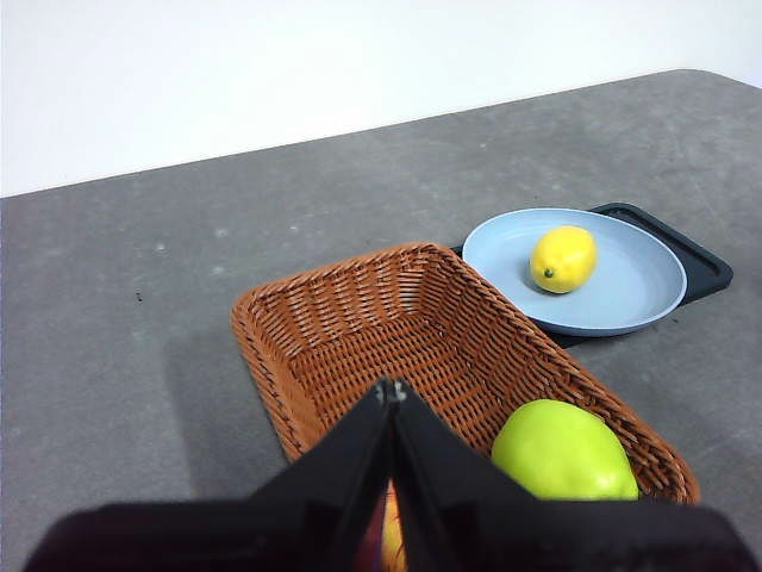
If depth keying removed only the more distant of the green apple and the lemon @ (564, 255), would the lemon stay in the picture?
(a) yes
(b) no

b

Rotating the picture 90 degrees counterclockwise, which would sit farther left, the green apple or the lemon?
(a) the lemon
(b) the green apple

a

To slide the green apple toward the centre of the photo, which side of it should you push on, left or right?
(a) right
(b) left

a

If an object at the centre and the green apple were listed from left to right, would the green apple be listed before or after the centre object?
(a) after
(b) before

a

